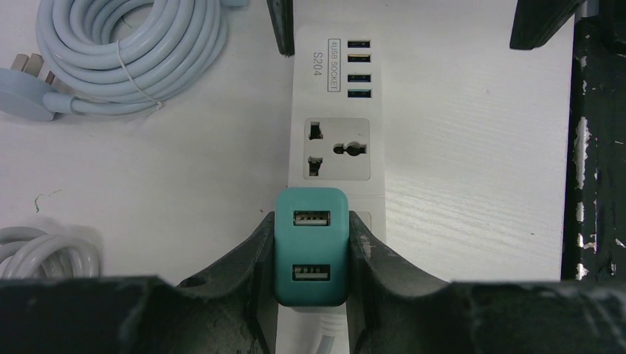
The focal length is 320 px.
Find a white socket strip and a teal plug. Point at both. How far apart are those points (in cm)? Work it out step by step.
White socket strip: pixel (335, 103), depth ≈ 17.2 cm
Teal plug: pixel (311, 247), depth ≈ 10.5 cm
Difference in the image plane ≈ 6.4 cm
Depth difference = 17.2 - 10.5 = 6.7 cm
Total distance = √(difference in the image plane² + depth difference²) = √(6.4² + 6.7²) = 9.3 cm
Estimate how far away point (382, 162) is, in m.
0.162
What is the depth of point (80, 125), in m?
0.204
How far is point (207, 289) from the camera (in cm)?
6.6
